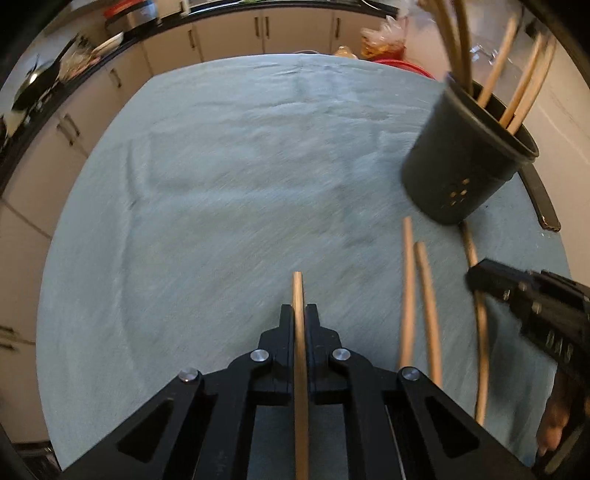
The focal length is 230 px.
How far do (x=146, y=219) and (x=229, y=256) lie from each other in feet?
0.27

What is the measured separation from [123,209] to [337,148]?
0.20 meters

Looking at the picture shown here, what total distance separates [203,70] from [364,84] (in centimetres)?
25.6

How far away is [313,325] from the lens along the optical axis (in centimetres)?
9.3

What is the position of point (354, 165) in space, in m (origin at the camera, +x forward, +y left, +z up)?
(0.175, -0.050, 0.073)

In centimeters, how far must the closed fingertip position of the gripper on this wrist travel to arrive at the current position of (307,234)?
5.2

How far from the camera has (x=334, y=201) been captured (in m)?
0.16

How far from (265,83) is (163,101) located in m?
0.14

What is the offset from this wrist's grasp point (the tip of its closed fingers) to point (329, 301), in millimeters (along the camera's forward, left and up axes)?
(3, -21, 6)

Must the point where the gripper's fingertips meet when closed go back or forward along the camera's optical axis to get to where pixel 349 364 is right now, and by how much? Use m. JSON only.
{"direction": "back", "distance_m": 0.064}

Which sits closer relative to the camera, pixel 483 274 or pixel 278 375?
pixel 278 375

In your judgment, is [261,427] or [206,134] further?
[206,134]

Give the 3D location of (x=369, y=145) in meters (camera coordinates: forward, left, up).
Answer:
(0.186, -0.070, 0.101)

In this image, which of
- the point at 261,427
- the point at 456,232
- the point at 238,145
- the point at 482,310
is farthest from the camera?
the point at 238,145

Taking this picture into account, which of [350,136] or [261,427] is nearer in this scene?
[261,427]

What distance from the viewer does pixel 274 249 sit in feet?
0.47

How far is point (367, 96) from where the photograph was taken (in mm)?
225

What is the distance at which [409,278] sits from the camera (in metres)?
0.14

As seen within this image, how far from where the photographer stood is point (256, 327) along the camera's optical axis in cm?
12.6

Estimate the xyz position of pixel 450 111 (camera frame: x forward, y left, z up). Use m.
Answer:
(0.082, -0.084, 0.077)

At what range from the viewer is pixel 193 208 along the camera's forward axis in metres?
0.15

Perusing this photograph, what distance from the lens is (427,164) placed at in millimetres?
122

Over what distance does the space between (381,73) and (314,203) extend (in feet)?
1.02

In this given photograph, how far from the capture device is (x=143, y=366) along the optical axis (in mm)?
111

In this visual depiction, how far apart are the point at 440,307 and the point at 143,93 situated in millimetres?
484

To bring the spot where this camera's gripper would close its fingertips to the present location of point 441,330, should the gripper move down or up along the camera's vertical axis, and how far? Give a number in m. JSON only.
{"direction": "down", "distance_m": 0.018}

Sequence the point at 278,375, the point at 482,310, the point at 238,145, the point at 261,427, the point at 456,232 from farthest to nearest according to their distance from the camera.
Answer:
the point at 238,145 → the point at 456,232 → the point at 482,310 → the point at 261,427 → the point at 278,375
